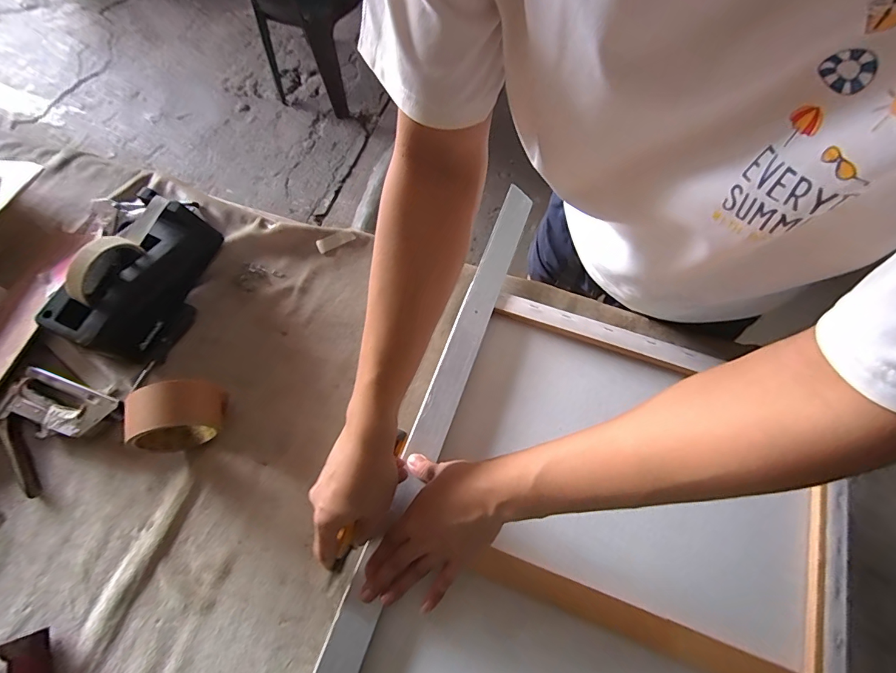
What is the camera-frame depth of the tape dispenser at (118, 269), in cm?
52.8
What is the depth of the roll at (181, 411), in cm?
47.1
